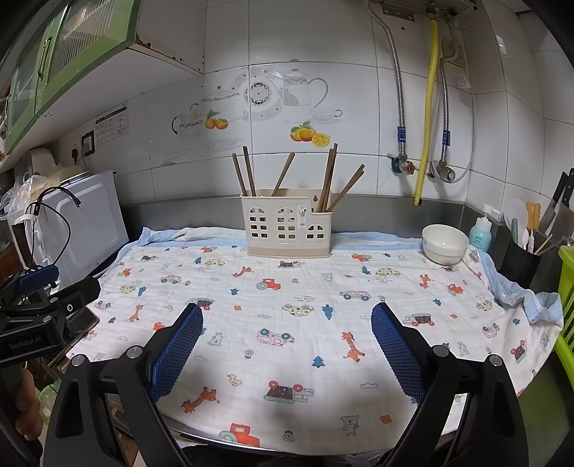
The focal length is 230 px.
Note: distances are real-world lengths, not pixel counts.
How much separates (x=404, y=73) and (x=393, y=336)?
646mm

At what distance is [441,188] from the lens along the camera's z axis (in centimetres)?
54.9

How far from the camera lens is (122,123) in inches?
20.53

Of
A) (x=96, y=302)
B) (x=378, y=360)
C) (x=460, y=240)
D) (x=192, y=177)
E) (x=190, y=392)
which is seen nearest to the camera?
(x=190, y=392)

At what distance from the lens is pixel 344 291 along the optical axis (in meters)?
0.392

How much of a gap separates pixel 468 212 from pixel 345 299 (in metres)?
0.499

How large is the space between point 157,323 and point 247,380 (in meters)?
0.193

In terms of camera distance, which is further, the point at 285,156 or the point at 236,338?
the point at 285,156

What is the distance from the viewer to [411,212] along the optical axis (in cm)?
57.1

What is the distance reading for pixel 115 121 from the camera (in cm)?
51.8

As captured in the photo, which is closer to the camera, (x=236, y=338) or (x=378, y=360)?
(x=378, y=360)

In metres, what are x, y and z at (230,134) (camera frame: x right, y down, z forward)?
(-0.149, -0.261, 0.543)

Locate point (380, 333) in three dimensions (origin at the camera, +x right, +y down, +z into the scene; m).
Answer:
(0.045, 0.048, 0.095)

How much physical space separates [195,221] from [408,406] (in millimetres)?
646

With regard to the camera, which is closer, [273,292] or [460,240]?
[273,292]

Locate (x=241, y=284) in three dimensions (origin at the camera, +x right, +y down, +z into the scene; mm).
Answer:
(-88, 99, 425)

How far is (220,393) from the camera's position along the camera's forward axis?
0.216 m

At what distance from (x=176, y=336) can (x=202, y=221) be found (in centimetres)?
57.6

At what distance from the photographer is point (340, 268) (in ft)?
1.520

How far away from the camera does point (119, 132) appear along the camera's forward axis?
53.5 cm

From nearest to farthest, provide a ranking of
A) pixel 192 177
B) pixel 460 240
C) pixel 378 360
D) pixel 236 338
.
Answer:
pixel 378 360, pixel 236 338, pixel 460 240, pixel 192 177

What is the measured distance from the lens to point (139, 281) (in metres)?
0.426

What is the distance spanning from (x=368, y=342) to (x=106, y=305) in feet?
1.642
